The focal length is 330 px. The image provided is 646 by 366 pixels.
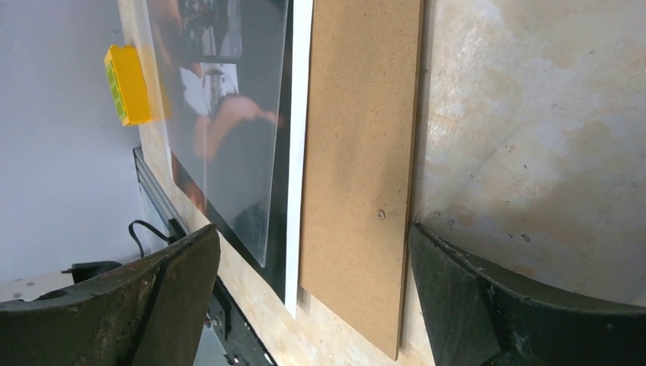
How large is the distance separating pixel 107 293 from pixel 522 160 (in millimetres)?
123

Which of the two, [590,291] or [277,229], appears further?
[277,229]

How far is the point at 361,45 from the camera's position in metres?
0.143

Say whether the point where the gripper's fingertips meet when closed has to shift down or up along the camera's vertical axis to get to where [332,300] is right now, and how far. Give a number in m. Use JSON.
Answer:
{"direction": "down", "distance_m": 0.054}

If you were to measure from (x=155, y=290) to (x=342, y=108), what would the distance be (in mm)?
113

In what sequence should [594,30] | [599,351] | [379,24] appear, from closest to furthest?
[599,351]
[594,30]
[379,24]

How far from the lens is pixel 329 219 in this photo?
0.633 feet

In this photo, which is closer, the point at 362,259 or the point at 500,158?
the point at 500,158

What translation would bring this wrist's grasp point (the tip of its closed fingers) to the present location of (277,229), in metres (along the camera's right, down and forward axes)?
(-0.030, 0.013, 0.097)

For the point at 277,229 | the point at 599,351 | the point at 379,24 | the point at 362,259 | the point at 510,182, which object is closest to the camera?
the point at 599,351

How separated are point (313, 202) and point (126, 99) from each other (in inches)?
14.78

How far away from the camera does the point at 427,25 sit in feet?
0.389

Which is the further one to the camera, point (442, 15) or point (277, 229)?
point (277, 229)

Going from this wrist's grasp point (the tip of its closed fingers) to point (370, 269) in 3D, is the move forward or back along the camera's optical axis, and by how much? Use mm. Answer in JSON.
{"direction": "forward", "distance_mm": 27}

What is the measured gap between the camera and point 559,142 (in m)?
0.097

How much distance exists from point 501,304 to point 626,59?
0.227ft

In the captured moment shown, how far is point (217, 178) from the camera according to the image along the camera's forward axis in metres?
0.313

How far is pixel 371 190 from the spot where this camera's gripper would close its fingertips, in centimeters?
3.5

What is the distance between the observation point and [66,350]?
5.8cm

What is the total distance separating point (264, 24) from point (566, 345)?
19.9 cm

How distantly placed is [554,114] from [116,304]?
12.6cm

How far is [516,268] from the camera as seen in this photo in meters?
0.117

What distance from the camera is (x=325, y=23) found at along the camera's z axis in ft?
0.511

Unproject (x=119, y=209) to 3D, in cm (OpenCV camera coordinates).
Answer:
(-42.2, 5.0, 67.8)

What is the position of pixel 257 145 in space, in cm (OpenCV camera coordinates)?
(-4.8, -2.9, 23.7)

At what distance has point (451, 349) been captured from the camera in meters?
0.102

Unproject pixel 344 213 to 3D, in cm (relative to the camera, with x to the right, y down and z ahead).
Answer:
(1.2, 1.6, 18.1)
